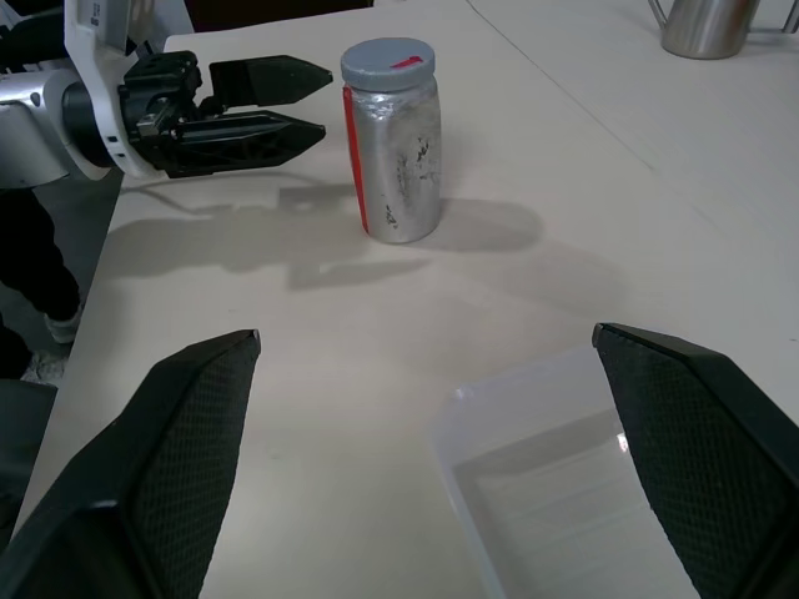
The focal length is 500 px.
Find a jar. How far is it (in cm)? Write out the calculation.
Location: (393, 150)
Endpoints: (384, 37), (406, 242)
Apparent span = sqrt((406 - 384)^2 + (242 - 37)^2) = 206 px
Real span: about 12.4 cm
Distance = focal length * real span / apparent span = 500 * 12.4 / 206 = 30.1 cm
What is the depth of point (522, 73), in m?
0.519
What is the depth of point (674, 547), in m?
0.076
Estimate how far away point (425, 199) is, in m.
0.318
